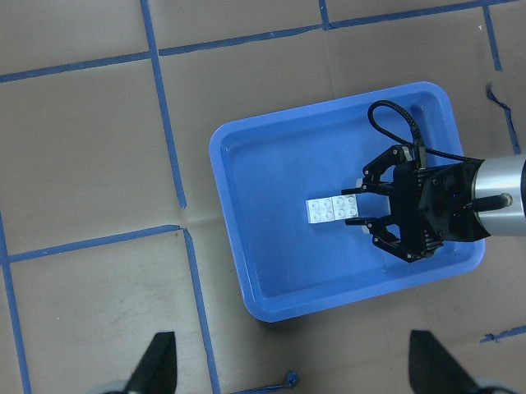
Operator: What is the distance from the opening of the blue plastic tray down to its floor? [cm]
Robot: 3.1
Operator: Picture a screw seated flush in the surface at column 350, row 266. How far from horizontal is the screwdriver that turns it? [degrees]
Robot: 90
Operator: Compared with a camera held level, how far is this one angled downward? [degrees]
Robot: 86
